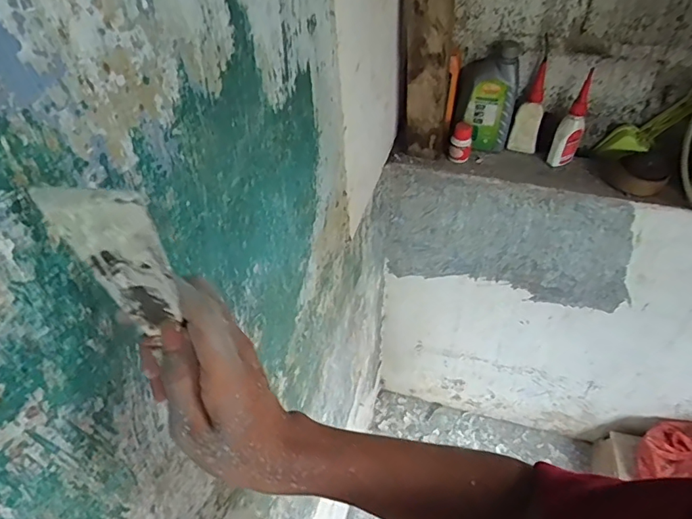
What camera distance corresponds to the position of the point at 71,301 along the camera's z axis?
27.3cm

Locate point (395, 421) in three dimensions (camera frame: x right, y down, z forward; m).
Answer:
(0.159, 0.522, 1.585)

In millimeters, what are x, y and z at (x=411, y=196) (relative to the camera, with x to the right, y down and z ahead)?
(138, -133, 1040)

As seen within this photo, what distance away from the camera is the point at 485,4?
2.879ft

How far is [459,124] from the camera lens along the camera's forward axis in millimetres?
960

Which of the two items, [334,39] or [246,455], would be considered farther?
[334,39]

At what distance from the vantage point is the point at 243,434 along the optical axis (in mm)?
265

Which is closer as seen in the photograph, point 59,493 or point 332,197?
point 59,493

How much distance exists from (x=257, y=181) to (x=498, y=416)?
1352mm

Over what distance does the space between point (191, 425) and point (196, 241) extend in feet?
0.536

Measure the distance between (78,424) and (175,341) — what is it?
99 mm

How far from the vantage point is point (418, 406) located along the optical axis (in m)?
1.606

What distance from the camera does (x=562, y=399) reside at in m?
1.392

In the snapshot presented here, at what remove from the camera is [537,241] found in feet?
3.385

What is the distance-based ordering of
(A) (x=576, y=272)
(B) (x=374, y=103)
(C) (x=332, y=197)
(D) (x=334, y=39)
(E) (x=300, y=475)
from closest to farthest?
(E) (x=300, y=475) < (D) (x=334, y=39) < (C) (x=332, y=197) < (B) (x=374, y=103) < (A) (x=576, y=272)

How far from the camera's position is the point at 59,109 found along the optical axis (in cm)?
24.2

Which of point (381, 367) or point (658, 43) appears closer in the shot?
point (658, 43)

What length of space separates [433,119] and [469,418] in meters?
1.047

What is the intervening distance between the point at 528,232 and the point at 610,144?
232 mm

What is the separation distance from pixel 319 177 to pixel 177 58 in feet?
1.053

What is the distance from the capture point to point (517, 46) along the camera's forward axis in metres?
0.889

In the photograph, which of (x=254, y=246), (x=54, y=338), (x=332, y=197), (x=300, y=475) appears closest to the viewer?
(x=54, y=338)

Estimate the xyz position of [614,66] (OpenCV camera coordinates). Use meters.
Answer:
(0.477, -0.344, 0.873)
